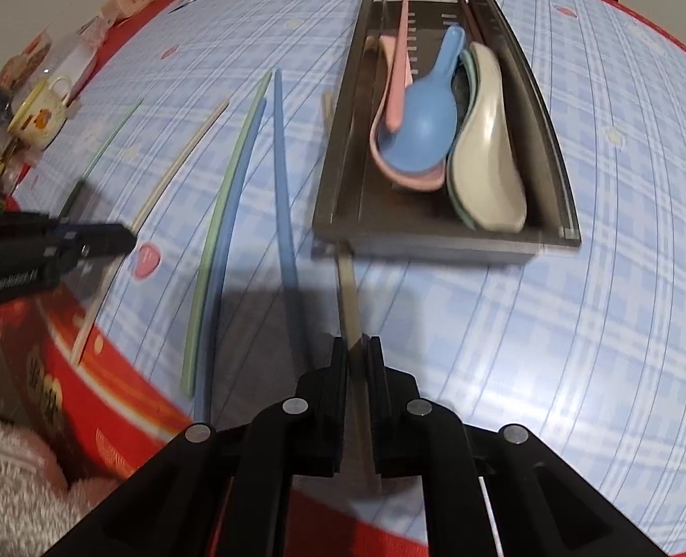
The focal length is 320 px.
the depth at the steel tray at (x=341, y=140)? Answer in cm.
Roughly 11.8 centimetres

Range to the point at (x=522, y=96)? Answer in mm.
Roughly 116 millimetres

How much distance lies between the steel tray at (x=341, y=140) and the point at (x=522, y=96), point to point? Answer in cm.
Roughly 9.3 centimetres

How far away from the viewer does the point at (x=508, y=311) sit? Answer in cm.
Roughly 12.5 centimetres

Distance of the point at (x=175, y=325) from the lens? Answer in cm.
Roughly 15.5 centimetres

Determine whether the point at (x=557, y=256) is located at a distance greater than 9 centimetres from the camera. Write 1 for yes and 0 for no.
1

